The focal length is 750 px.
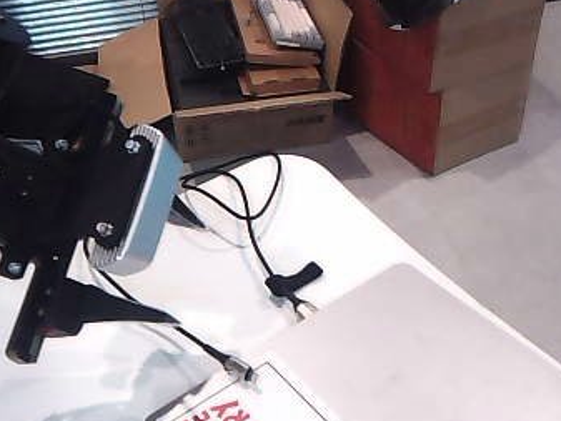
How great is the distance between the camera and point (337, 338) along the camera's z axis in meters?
0.513

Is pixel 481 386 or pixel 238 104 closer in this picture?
pixel 481 386

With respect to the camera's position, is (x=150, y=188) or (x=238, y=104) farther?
(x=238, y=104)

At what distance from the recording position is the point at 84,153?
0.426 metres

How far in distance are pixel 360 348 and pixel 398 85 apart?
1367 millimetres

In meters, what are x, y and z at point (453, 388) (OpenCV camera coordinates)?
(0.108, 0.112, 0.479)

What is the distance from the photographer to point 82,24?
7.323 ft

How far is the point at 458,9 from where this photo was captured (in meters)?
1.570

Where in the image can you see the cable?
(240, 366)

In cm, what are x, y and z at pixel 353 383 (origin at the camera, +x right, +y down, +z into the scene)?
(4.7, 11.0, 48.4)

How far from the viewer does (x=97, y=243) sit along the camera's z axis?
0.363m

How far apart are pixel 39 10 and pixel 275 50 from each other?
755 mm

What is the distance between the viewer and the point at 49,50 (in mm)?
2252

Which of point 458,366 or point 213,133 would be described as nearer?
point 458,366

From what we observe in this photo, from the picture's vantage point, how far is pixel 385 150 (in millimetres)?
1929

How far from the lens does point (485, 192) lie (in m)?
1.777

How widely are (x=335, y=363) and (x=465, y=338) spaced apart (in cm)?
8.9

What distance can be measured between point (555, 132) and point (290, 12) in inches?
29.38
